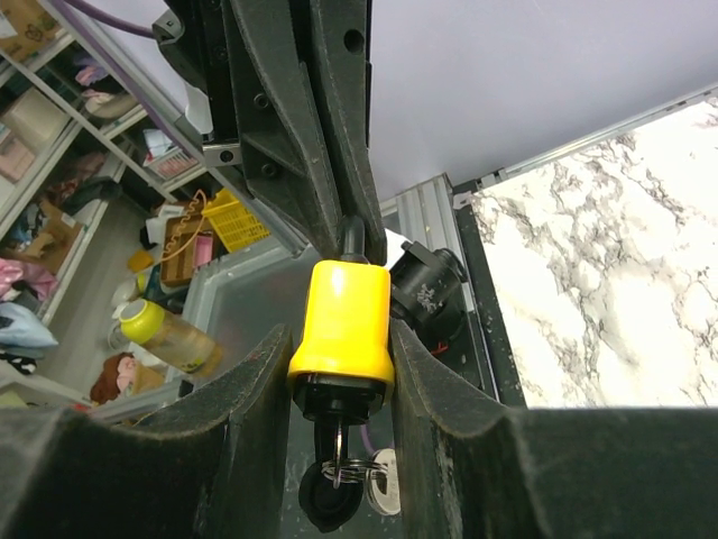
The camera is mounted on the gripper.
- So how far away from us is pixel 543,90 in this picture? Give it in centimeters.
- 63.2 cm
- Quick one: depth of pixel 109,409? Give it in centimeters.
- 82.0 cm
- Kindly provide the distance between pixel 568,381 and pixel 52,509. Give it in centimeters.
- 50.9 cm
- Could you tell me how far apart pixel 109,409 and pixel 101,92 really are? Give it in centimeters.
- 178.2 cm
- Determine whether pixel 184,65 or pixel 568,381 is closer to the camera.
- Pixel 184,65
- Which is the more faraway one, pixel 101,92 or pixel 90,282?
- Pixel 90,282
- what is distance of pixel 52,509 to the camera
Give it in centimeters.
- 3.6 cm
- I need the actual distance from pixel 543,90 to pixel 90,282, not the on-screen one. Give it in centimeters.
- 247.8 cm
